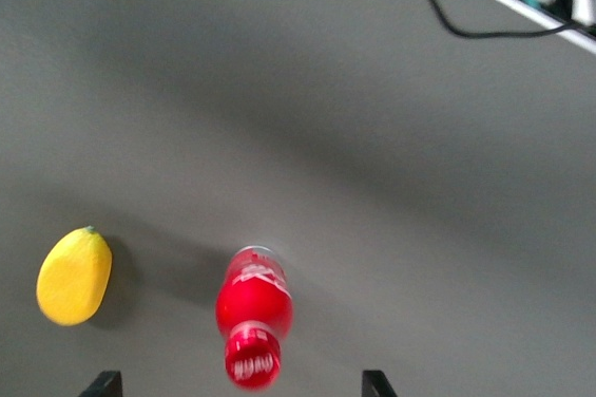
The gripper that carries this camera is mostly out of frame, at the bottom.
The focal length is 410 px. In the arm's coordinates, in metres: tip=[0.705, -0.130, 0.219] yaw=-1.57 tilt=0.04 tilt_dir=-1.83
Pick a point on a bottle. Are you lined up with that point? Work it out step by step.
Bottle: at (253, 307)
Spot straight below the gripper: (240, 332)
Error right in the image ~ 0.007 m
Error up in the image ~ 0.003 m
Image right, in the arm's axes = (cos(yaw), sin(yaw)) = (cos(-1.57), sin(-1.57)) = (0.001, -1.000)
Image up, in the arm's axes = (-sin(yaw), cos(yaw)) = (1.000, 0.001)
Move = error right * image right + error up * image up = 0.007 * (0.001, -1.000) + 0.003 * (1.000, 0.001) = (0.003, -0.007) m
Target = tip + move = (0.705, -0.130) + (0.003, -0.007) = (0.708, -0.137) m
Distance to move = sqrt(0.003**2 + (-0.007)**2) = 0.008 m
Lined up (within 0.02 m)? 0.008 < 0.02, so yes
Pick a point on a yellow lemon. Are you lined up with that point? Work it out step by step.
Yellow lemon: at (76, 278)
Spot straight below the gripper: (240, 332)
Error right in the image ~ -0.132 m
Error up in the image ~ 0.002 m
Image right, in the arm's axes = (cos(yaw), sin(yaw)) = (cos(-1.57), sin(-1.57)) = (0.001, -1.000)
Image up, in the arm's axes = (-sin(yaw), cos(yaw)) = (1.000, 0.001)
Move = error right * image right + error up * image up = -0.132 * (0.001, -1.000) + 0.002 * (1.000, 0.001) = (0.002, 0.132) m
Target = tip + move = (0.705, -0.130) + (0.002, 0.132) = (0.707, 0.002) m
Distance to move = sqrt(0.002**2 + 0.132**2) = 0.132 m
Lined up (within 0.02 m)? 0.132 >= 0.02, so no
